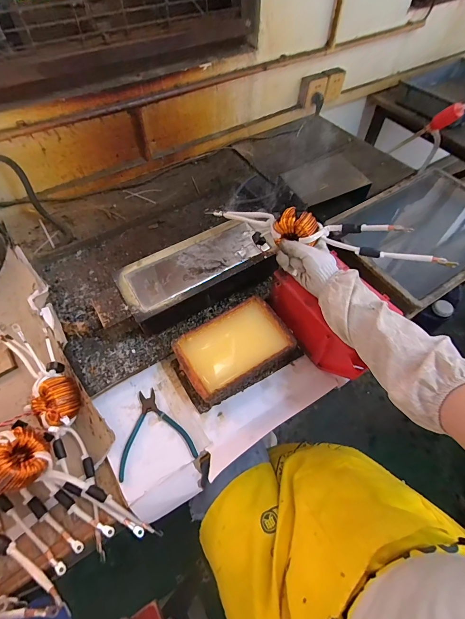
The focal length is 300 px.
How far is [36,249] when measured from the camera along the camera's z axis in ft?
2.53

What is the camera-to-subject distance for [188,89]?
2.791 feet

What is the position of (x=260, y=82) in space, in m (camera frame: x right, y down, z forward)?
(0.089, -0.736, 0.957)

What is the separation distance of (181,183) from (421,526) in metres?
0.94

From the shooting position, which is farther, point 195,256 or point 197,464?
point 195,256

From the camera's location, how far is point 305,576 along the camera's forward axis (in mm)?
387

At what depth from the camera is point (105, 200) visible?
0.87 m

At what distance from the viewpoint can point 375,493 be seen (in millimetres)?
445

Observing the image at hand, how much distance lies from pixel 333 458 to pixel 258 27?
43.62 inches

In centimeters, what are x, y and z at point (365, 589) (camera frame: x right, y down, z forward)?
(15.3, 32.2, 35.4)

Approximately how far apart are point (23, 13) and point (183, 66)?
358 millimetres

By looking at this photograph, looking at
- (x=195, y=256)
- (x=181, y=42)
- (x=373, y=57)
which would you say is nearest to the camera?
(x=195, y=256)

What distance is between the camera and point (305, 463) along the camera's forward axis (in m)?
0.52

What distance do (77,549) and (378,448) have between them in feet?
3.44

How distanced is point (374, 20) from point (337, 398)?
147.4 centimetres

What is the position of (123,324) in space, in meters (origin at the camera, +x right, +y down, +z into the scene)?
(-0.210, 0.028, 0.580)

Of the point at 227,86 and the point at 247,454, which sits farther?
the point at 227,86

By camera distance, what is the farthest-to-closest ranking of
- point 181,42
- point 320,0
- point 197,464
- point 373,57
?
point 373,57 → point 320,0 → point 181,42 → point 197,464

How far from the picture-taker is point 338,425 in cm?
120.1

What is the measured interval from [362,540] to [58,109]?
102.7 centimetres

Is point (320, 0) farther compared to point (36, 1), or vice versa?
point (320, 0)

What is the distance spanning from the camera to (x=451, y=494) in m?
1.02

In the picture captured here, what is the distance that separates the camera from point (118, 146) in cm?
85.8
